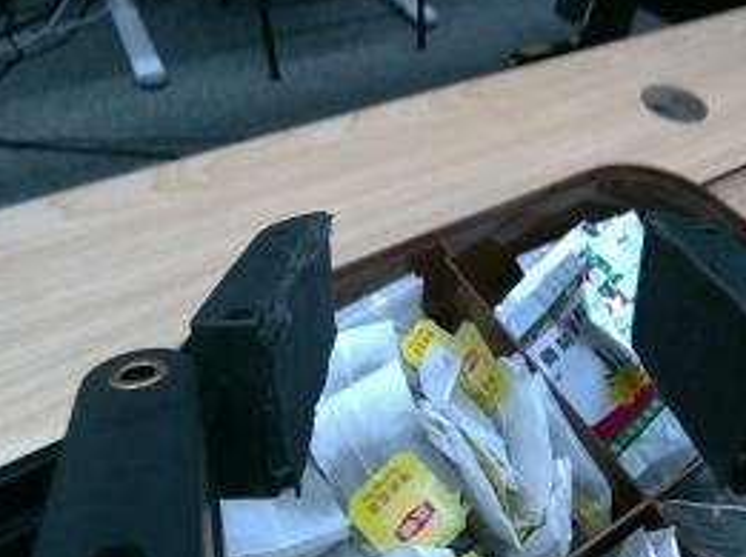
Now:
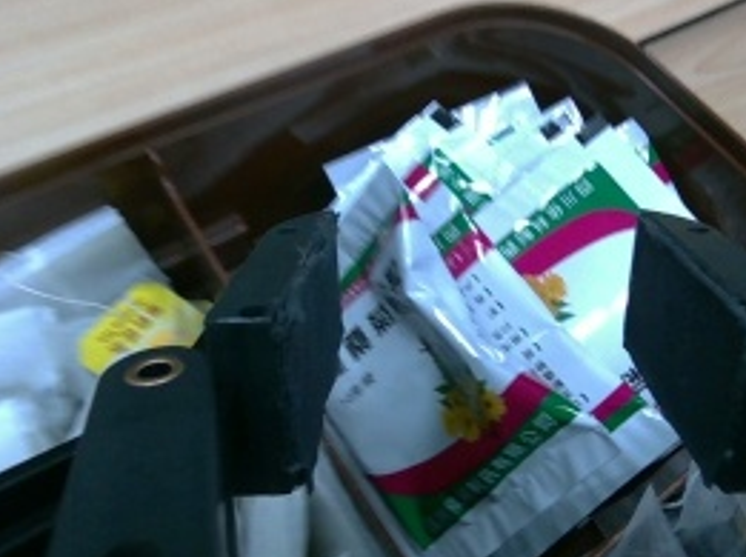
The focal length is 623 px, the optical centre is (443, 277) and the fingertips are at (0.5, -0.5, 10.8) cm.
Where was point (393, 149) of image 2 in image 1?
[558, 247]
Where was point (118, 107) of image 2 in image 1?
[363, 222]
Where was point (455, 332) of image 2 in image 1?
[619, 341]
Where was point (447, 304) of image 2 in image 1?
[612, 327]
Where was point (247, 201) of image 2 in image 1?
[470, 276]
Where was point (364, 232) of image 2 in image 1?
[554, 291]
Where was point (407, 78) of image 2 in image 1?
[554, 206]
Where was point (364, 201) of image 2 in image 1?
[556, 273]
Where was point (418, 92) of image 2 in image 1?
[568, 214]
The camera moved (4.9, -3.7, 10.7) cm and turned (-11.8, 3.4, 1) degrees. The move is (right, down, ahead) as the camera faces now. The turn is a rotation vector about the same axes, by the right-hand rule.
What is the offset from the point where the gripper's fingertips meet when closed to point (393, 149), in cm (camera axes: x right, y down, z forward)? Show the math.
Match in image 1: (558, 247)
Lens distortion: small
Corrected for the turn = (558, 247) rotated by (11.8, -3.4, -1) degrees = (521, 114)
Shift in x = 521 − 393 = 128 px
Pixels from centre = 521 − 443 = 78 px
Depth = (focal length × move right − pixels from centre × move ahead) ÷ shift = (623 × 4.9 − 78 × 10.7) ÷ 128 = (3052.7 − 834.6) ÷ 128 = 2218.1 ÷ 128 = 17.3 cm
Right of the camera = (x − centre x) × depth ÷ focal length = (393 − 443) × 17.3 ÷ 623 = -1.4 cm
Down from the camera = (y − centre y) × depth ÷ focal length = (149 − 277) × 17.3 ÷ 623 = -3.6 cm
From the fingertips = (right, down, depth) − fingertips = (-1.4, -3.6, 17.3) − (0.5, -0.5, 10.8) = (-1.9, -3.1, 6.5) cm
Is that point where the fingertips would close? no
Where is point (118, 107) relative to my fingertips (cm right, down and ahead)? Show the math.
Match in image 1: (363, 222)
Lens distortion: small
Corrected for the turn = (363, 222) rotated by (11.8, -3.4, -1) degrees = (319, 89)
Shift in x = 319 − 118 = 201 px
Pixels from centre = 319 − 443 = -124 px
Depth = (focal length × move right − pixels from centre × move ahead) ÷ shift = (623 × 4.9 − (-124) × 10.7) ÷ 201 = (3052.7 − (-1326.8)) ÷ 201 = 4379.5 ÷ 201 = 21.8 cm
Right of the camera = (x − centre x) × depth ÷ focal length = (118 − 443) × 21.8 ÷ 623 = -11.4 cm
Down from the camera = (y − centre y) × depth ÷ focal length = (107 − 277) × 21.8 ÷ 623 = -5.9 cm
From the fingertips = (right, down, depth) − fingertips = (-11.4, -5.9, 21.8) − (0.5, -0.5, 10.8) = (-11.9, -5.4, 11.0) cm
Is that point where the fingertips would close? no
